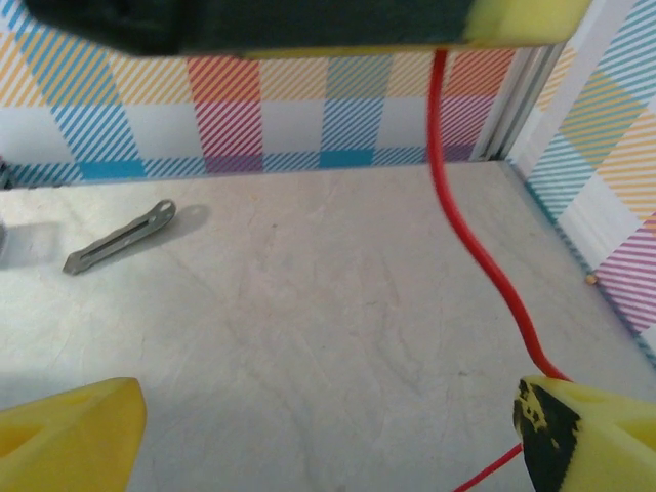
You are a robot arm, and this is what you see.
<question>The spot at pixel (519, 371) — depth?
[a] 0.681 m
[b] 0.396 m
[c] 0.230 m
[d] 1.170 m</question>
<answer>b</answer>
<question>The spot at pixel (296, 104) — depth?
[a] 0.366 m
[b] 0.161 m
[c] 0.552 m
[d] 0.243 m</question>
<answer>c</answer>
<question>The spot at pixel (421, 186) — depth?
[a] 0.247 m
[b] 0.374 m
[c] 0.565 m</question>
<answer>c</answer>
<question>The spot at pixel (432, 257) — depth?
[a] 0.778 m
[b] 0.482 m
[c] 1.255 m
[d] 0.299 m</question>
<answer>b</answer>
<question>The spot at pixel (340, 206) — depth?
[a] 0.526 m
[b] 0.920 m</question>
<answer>a</answer>
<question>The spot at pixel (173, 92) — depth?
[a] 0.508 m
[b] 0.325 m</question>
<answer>a</answer>
